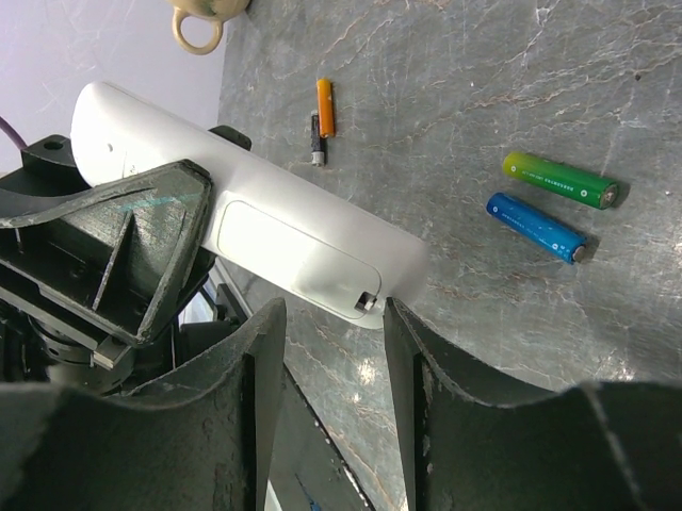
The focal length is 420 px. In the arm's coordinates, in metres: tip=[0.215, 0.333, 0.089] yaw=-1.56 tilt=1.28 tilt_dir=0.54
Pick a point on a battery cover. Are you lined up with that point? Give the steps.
Battery cover: pixel (288, 250)
Spot straight below the gripper: (341, 306)
Error right in the picture ≈ -0.002 m
Error up in the picture ≈ 0.020 m
Picture right, in the arm's axes = (cos(yaw), sin(yaw)) = (cos(-1.56), sin(-1.56)) = (0.011, -1.000)
Picture up, in the arm's axes = (-sin(yaw), cos(yaw)) = (1.000, 0.011)
Move = error right × picture right + error up × picture up = -0.002 × (0.011, -1.000) + 0.020 × (1.000, 0.011) = (0.020, 0.002) m
Target = tip + move = (0.215, 0.333) + (0.020, 0.002) = (0.235, 0.335) m
Length of the move = √(0.020² + 0.002²) = 0.02010 m
Lined up (within 0.02 m)? 0.02010 ≥ 0.02, so no
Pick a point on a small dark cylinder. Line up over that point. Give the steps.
Small dark cylinder: pixel (315, 144)
Spot straight below the gripper: (341, 306)
Error right in the picture ≈ -0.138 m
Error up in the picture ≈ 0.117 m
Picture right, in the arm's axes = (cos(yaw), sin(yaw)) = (cos(-1.56), sin(-1.56)) = (0.011, -1.000)
Picture up, in the arm's axes = (-sin(yaw), cos(yaw)) = (1.000, 0.011)
Move = error right × picture right + error up × picture up = -0.138 × (0.011, -1.000) + 0.117 × (1.000, 0.011) = (0.115, 0.139) m
Target = tip + move = (0.215, 0.333) + (0.115, 0.139) = (0.330, 0.472) m
Length of the move = √(0.115² + 0.139²) = 0.180 m
Lined up to begin with (within 0.02 m)? 0.180 ≥ 0.02, so no
